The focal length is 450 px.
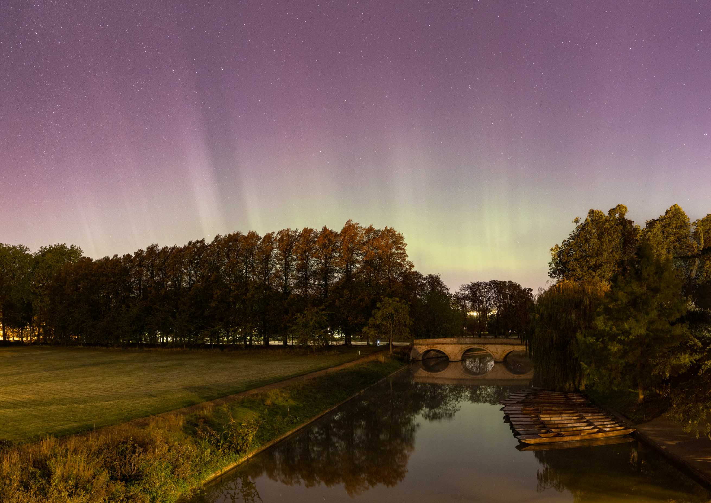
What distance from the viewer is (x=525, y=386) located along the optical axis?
49.8 m

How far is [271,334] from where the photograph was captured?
7250cm

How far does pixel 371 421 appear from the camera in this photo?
3369 centimetres

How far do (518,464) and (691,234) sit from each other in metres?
42.8

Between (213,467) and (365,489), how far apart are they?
697cm

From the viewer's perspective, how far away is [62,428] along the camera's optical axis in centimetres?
2162

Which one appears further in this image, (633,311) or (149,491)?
(633,311)

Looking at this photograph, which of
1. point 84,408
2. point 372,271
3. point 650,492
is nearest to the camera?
point 650,492

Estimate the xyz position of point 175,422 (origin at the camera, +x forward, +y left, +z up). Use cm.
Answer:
(2133, 847, -807)

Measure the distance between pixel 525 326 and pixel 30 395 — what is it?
41.5 metres

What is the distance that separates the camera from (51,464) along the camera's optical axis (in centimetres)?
1459

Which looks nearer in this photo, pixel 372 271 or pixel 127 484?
pixel 127 484

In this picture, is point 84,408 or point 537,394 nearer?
point 84,408

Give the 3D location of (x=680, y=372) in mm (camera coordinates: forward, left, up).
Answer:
(23078, -16557, -6152)

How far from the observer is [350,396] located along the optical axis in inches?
1652

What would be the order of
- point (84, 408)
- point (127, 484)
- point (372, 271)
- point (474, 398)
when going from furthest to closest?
1. point (372, 271)
2. point (474, 398)
3. point (84, 408)
4. point (127, 484)

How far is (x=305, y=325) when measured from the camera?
6600 cm

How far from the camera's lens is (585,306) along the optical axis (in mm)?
38438

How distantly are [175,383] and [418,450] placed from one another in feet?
74.2

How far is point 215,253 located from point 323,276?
20.8 m

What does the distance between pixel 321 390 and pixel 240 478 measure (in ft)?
58.9

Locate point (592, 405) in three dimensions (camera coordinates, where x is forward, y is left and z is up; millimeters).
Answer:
(33500, -17519, -11396)

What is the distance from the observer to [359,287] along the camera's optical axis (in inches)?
2751
